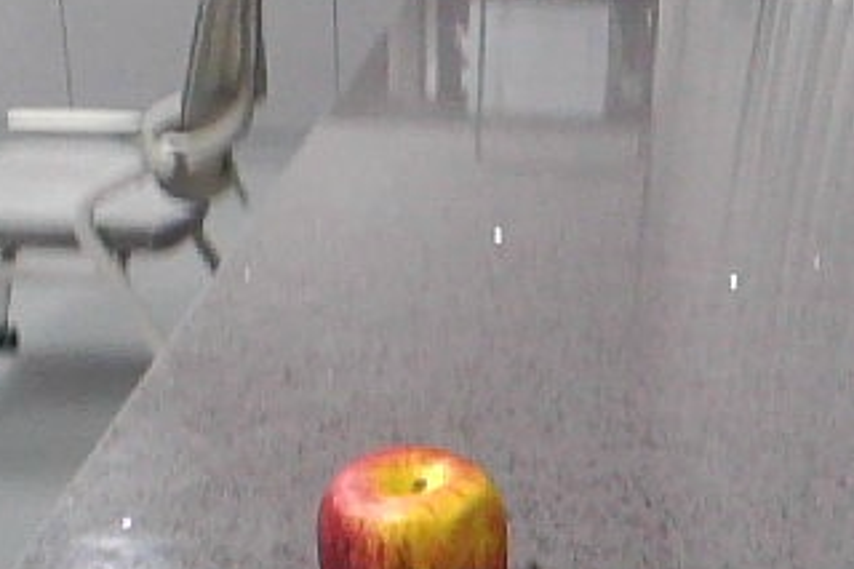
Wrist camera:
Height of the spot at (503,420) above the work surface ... 0.0 cm
